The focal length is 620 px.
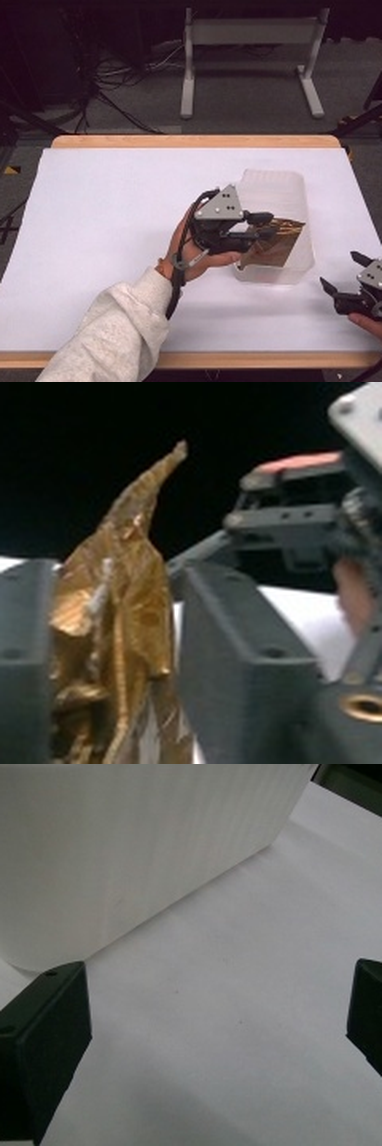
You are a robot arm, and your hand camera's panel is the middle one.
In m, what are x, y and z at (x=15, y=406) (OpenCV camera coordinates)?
(-0.282, -0.267, 0.980)

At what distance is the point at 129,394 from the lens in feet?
3.059

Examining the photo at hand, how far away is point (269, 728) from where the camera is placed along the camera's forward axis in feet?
0.281

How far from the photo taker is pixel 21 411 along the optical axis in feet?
3.220

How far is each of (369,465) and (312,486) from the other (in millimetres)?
40

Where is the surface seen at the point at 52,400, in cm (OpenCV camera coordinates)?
(-21.7, -26.8, 96.3)

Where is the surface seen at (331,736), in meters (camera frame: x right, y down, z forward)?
(0.016, 0.019, 0.074)

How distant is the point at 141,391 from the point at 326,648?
0.643 m

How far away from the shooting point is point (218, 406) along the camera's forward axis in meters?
0.914

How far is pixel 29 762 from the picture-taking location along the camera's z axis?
0.080 metres

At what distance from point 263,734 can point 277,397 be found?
2.802 feet

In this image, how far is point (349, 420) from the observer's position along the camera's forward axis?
0.836 feet

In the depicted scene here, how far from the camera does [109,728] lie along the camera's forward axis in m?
0.101

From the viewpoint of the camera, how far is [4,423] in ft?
3.270

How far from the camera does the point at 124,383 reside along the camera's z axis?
92.7 centimetres
